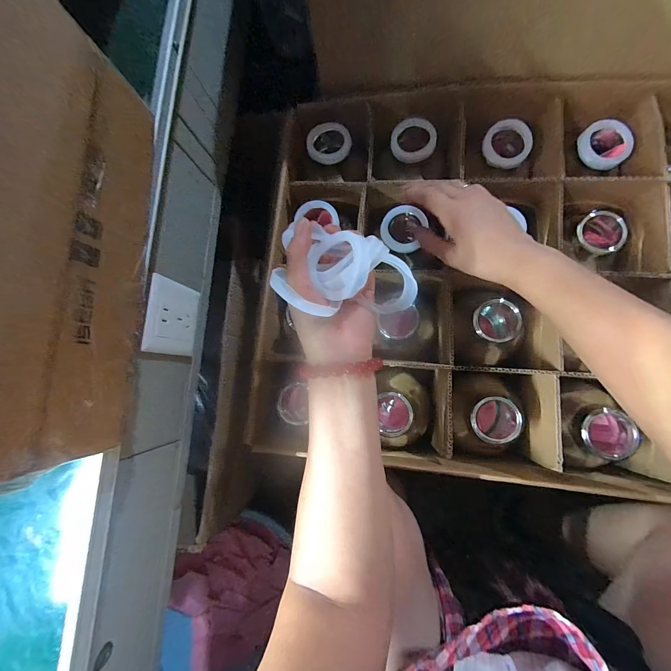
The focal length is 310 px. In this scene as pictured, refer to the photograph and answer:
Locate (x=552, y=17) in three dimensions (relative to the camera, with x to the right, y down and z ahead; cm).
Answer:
(23.7, -34.7, 34.4)

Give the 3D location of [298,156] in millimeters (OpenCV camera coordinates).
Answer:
(-53, -255, 449)

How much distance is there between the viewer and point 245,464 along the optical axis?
2.237 feet

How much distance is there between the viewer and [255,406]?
392 millimetres

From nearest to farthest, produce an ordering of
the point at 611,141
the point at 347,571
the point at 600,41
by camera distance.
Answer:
the point at 347,571 < the point at 600,41 < the point at 611,141

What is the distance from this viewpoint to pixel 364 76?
399 millimetres

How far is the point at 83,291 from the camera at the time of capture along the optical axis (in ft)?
0.703

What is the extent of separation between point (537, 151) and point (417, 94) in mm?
178

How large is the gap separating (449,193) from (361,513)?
305 mm

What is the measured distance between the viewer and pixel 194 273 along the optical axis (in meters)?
0.407

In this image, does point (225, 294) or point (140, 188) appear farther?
point (225, 294)

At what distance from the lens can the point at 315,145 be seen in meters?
0.414

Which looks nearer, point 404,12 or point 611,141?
point 404,12

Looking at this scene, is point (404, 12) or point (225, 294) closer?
point (404, 12)

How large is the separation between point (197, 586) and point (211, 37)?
0.993m

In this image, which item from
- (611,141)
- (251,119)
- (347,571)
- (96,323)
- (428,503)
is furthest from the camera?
(428,503)

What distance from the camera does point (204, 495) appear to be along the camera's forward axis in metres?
0.474

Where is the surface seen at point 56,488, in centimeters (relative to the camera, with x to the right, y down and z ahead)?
(-23.6, 12.9, 26.6)

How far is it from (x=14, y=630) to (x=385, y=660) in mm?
304

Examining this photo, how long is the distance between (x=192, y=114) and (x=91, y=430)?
374 mm

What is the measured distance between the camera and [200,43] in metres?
0.396

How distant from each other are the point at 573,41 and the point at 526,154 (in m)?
0.119

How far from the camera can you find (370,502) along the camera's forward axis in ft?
0.861
